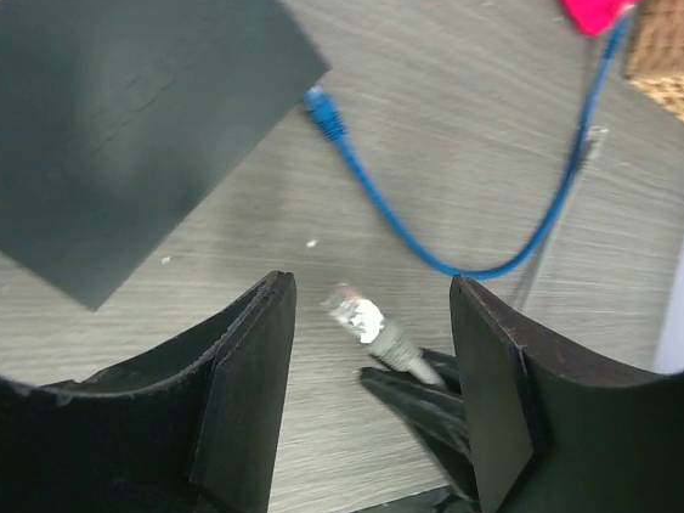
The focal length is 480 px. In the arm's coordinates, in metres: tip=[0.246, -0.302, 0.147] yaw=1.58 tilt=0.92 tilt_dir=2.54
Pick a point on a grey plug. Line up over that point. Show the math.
Grey plug: at (357, 316)
Going straight down, the gripper lands at: (226, 233)
Offset right in the image ≈ 0.001 m
Offset up in the image ≈ -0.011 m
Image right, in the arm's axes = (cos(yaw), sin(yaw)) = (cos(1.58), sin(1.58)) = (-0.009, 1.000)
Image up, in the arm's axes = (-sin(yaw), cos(yaw)) = (-1.000, -0.009)
Move = offset right · image right + offset up · image up = 0.001 · (-0.009, 1.000) + (-0.011) · (-1.000, -0.009) = (0.011, 0.001) m
New position = tip + move = (0.246, -0.302) + (0.011, 0.001) = (0.257, -0.301) m
Distance to move = √(0.011² + 0.001²) = 0.011 m
Lined up already (within 0.02 m)? 0.011 < 0.02, so yes
